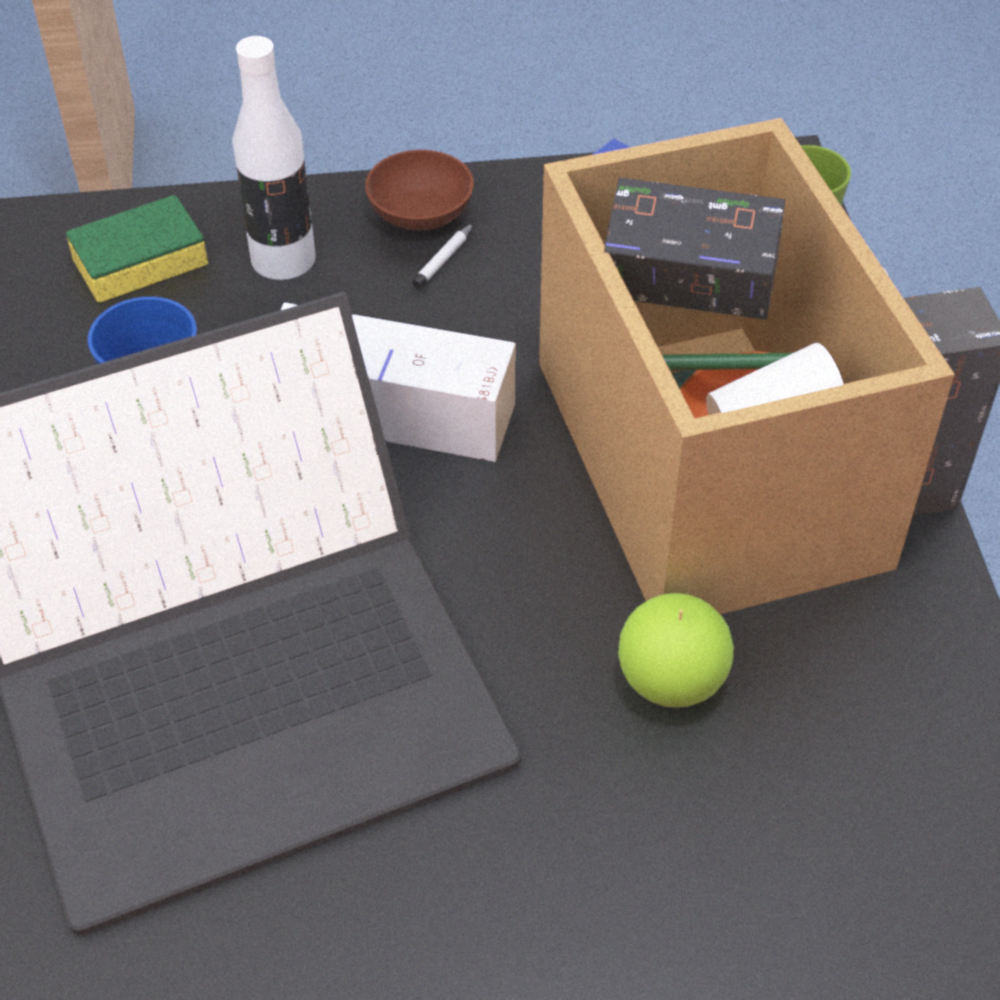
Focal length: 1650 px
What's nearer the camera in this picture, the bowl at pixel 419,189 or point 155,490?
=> point 155,490
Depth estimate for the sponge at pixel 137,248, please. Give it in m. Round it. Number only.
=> 1.5
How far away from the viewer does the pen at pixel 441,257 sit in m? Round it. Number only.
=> 1.5
